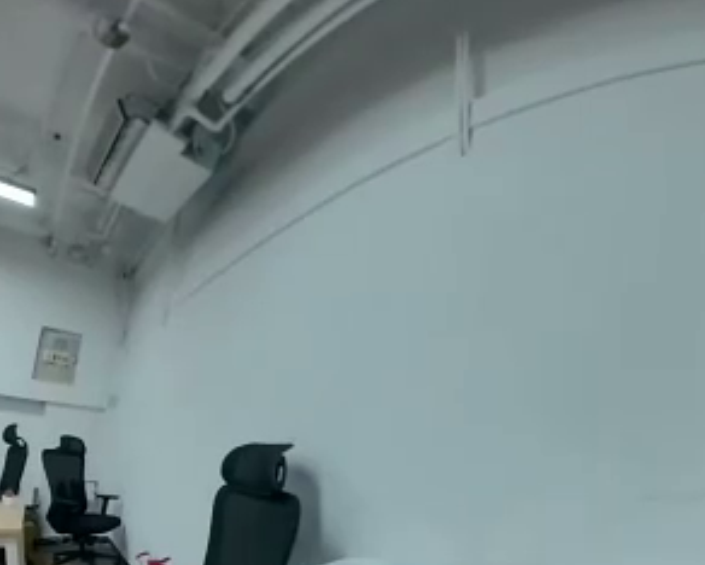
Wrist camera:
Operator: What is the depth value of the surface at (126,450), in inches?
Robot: 125.0
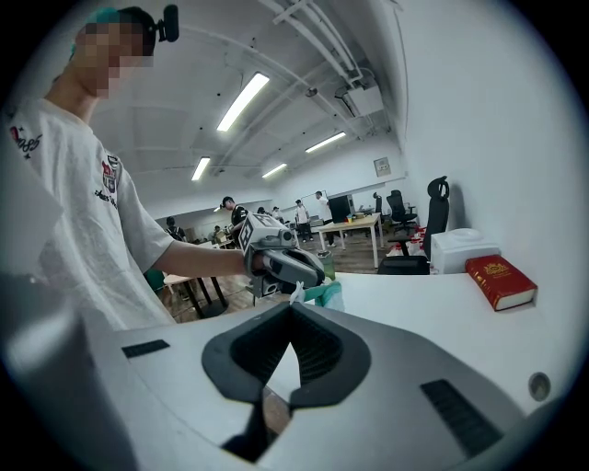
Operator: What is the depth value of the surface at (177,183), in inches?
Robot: 151.3
